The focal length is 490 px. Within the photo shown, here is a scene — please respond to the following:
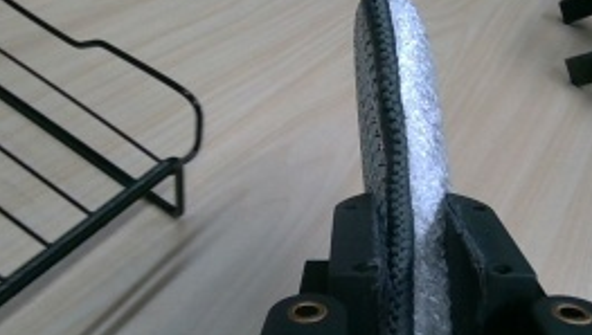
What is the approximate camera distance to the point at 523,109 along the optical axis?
0.337 meters

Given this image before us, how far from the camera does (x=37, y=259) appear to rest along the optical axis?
171 mm

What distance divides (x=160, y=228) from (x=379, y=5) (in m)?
0.150

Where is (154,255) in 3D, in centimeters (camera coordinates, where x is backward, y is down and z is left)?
(-22.4, 3.9, 6.2)

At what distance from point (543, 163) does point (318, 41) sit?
174mm

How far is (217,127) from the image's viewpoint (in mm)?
279

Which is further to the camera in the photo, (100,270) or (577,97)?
(577,97)

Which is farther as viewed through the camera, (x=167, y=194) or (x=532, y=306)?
(x=167, y=194)

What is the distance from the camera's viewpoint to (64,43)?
30.2 cm

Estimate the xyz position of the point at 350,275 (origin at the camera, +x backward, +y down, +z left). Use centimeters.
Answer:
(-7.7, 1.7, -0.9)

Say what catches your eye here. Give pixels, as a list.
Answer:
- black wire rack [25,192]

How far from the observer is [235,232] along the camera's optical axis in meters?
0.236

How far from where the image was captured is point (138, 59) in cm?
30.5

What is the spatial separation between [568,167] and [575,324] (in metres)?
0.282

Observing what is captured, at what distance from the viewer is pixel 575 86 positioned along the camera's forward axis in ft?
1.207

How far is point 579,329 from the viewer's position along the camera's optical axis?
61mm

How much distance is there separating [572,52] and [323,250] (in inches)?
12.32

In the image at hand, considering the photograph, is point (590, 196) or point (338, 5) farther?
point (338, 5)
